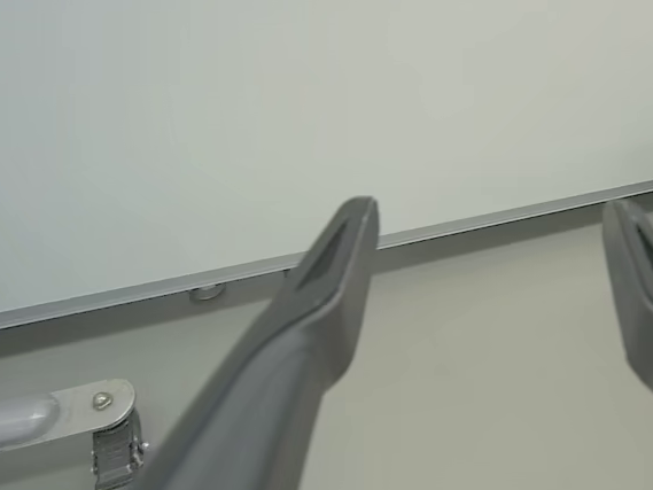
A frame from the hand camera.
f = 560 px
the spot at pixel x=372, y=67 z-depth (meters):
0.487
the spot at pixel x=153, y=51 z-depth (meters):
0.452
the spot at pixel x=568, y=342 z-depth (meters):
0.588
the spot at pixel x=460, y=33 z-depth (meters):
0.478
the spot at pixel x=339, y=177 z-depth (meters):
0.561
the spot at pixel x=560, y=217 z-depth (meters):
0.735
